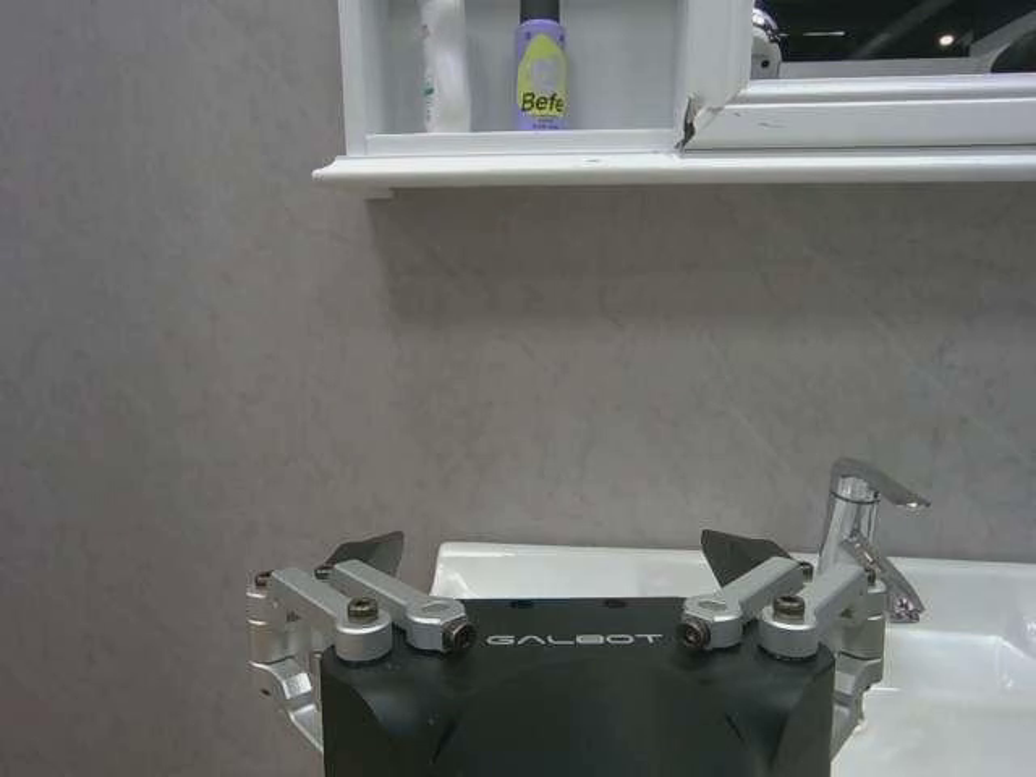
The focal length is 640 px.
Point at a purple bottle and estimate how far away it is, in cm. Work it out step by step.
Location: (541, 81)
Edges: (517, 65), (567, 65)
Apparent size = 567 - 517 = 50 px
Actual size ≈ 4.2 cm
Distance from the camera = focal length × actual size / apparent size = 640 × 4.2 / 50 = 53.8 cm
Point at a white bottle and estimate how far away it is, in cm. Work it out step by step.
Location: (444, 25)
Edges: (425, 67), (467, 65)
Apparent size = √((467 - 425)² + (67 - 65)²) = 42 px
Actual size ≈ 3.5 cm
Distance from the camera = focal length × actual size / apparent size = 640 × 3.5 / 42 = 53.3 cm
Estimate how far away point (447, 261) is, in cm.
63.8
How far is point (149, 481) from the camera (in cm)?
72.8
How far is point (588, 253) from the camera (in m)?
0.623
